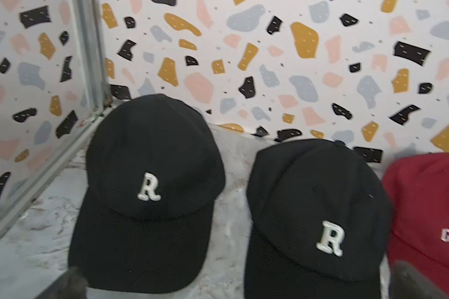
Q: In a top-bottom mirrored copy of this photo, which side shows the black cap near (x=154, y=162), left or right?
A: Left.
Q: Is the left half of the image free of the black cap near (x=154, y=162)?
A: No.
